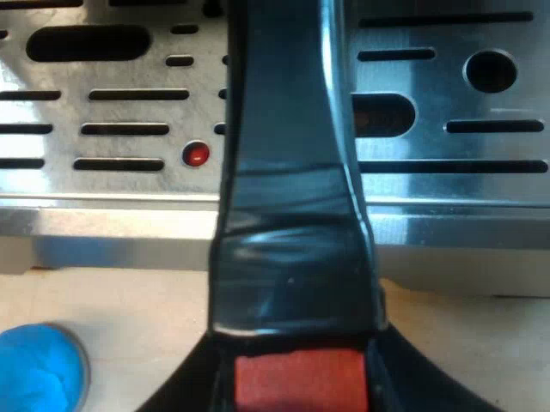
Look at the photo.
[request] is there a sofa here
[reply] No
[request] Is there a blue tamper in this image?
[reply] Yes
